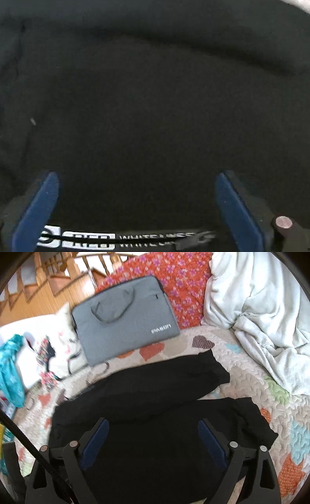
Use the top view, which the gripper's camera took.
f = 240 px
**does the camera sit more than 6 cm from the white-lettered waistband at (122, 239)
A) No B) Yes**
B

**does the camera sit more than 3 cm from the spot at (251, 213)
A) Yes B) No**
A

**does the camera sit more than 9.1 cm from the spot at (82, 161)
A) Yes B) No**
A

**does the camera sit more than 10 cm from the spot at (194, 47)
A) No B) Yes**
B

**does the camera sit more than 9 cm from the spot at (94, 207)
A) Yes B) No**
A

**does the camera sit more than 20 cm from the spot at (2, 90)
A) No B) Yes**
A

